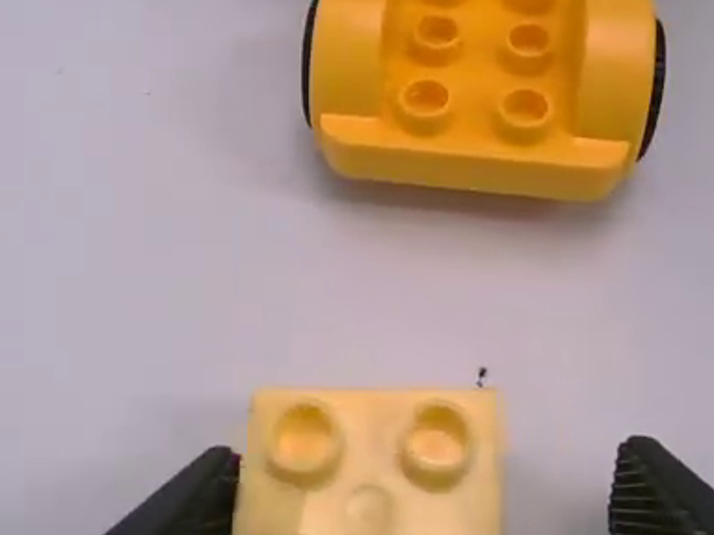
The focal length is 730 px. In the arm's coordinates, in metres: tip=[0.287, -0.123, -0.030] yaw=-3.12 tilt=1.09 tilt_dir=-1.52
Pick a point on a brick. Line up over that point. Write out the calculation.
Brick: at (367, 532)
Where the gripper would land: (430, 485)
Offset right in the image ≈ -0.007 m
Offset up in the image ≈ -0.008 m
Image right, in the arm's axes = (cos(yaw), sin(yaw)) = (cos(-3.12), sin(-3.12)) = (-1.000, -0.022)
Image up, in the arm's axes = (-sin(yaw), cos(yaw)) = (0.022, -1.000)
Move = offset right * image right + offset up * image up = -0.007 * (-1.000, -0.022) + (-0.008) * (0.022, -1.000) = (0.007, 0.008) m
New position = tip + move = (0.287, -0.123) + (0.007, 0.008) = (0.294, -0.115) m
Distance to move = sqrt(0.007^2 + 0.008^2) = 0.011 m
Lined up to begin with (within 0.02 m)? 0.011 < 0.02, so yes
